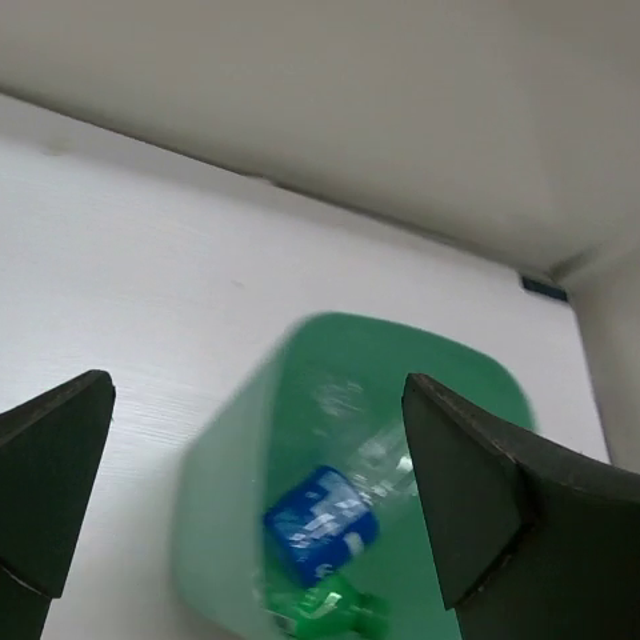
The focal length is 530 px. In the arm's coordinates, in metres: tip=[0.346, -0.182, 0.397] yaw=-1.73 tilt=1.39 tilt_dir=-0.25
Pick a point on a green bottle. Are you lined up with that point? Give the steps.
Green bottle: pixel (327, 610)
Going straight down, the gripper lands at: (86, 526)
Offset right in the image ≈ 0.162 m
Offset up in the image ≈ -0.063 m
Image right, in the arm's axes = (cos(yaw), sin(yaw)) = (cos(-1.73), sin(-1.73)) = (-0.159, -0.987)
Image up, in the arm's axes = (-sin(yaw), cos(yaw)) = (0.987, -0.159)
Move = offset right × image right + offset up × image up = 0.162 × (-0.159, -0.987) + (-0.063) × (0.987, -0.159) = (-0.088, -0.150) m
New position = tip + move = (0.346, -0.182) + (-0.088, -0.150) = (0.258, -0.332) m
Length of the move = √((-0.088)² + (-0.150)²) = 0.174 m
Lined up (within 0.02 m)? 0.174 ≥ 0.02, so no
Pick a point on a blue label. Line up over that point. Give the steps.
Blue label: pixel (320, 523)
Going straight down, the gripper lands at: (86, 526)
Offset right in the image ≈ 0.135 m
Offset up in the image ≈ -0.009 m
Image right, in the arm's axes = (cos(yaw), sin(yaw)) = (cos(-1.73), sin(-1.73)) = (-0.159, -0.987)
Image up, in the arm's axes = (-sin(yaw), cos(yaw)) = (0.987, -0.159)
Move = offset right × image right + offset up × image up = 0.135 × (-0.159, -0.987) + (-0.009) × (0.987, -0.159) = (-0.030, -0.132) m
New position = tip + move = (0.346, -0.182) + (-0.030, -0.132) = (0.316, -0.314) m
Length of the move = √((-0.030)² + (-0.132)²) = 0.135 m
Lined up already (within 0.02 m)? 0.135 ≥ 0.02, so no
